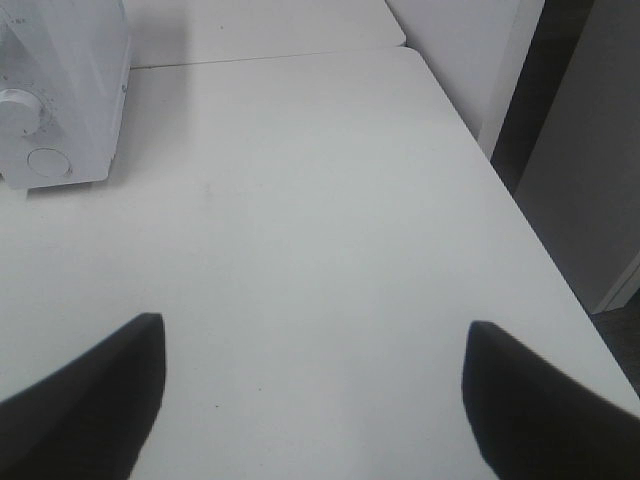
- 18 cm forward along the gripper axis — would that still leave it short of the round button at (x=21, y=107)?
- Yes.
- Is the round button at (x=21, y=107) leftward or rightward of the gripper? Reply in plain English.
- Relative to my fingers, the round button at (x=21, y=107) is on my left.
